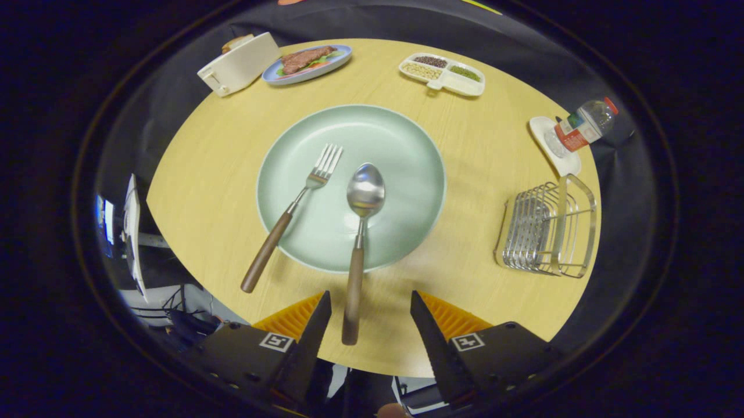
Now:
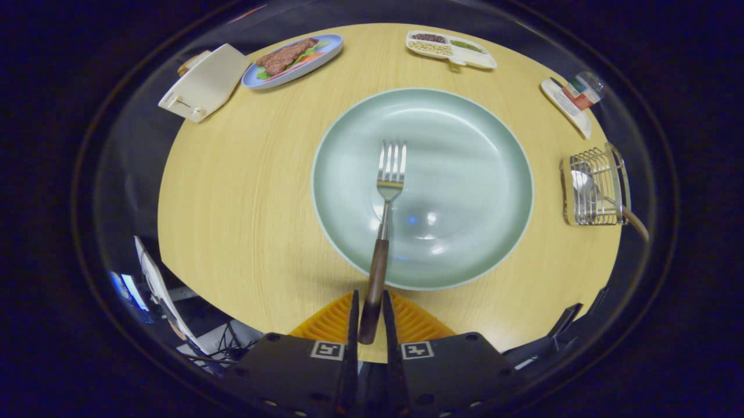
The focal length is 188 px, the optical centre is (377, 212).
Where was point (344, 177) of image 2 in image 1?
[285, 167]
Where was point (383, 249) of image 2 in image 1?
[281, 223]
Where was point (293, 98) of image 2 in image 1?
[289, 98]
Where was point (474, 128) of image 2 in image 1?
[408, 146]
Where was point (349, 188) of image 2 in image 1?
[285, 175]
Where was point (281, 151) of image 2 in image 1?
[260, 138]
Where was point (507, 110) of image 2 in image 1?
[466, 137]
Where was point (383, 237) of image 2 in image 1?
[286, 215]
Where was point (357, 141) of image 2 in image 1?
[306, 142]
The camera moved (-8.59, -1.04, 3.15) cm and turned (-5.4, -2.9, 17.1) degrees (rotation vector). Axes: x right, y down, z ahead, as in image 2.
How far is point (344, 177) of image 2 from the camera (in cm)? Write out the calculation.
Match in image 1: (285, 167)
Lens distortion: too large to triangulate
Depth by eye ~ 16.9 cm
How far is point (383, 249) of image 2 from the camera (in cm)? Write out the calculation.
Match in image 1: (281, 223)
Lens distortion: too large to triangulate
Depth by eye ~ 14.4 cm
